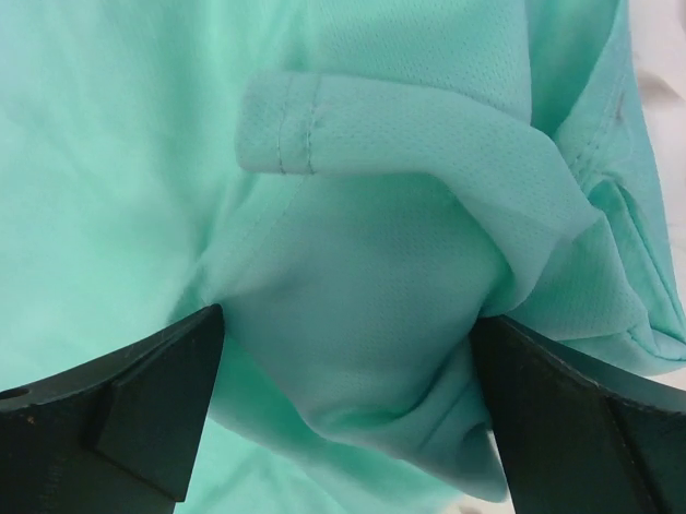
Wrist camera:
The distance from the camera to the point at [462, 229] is 111mm.
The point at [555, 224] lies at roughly 101mm from the camera.
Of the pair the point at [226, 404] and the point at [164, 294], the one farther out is the point at [164, 294].
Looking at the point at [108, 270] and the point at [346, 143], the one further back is the point at [108, 270].
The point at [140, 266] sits 169mm from the camera.
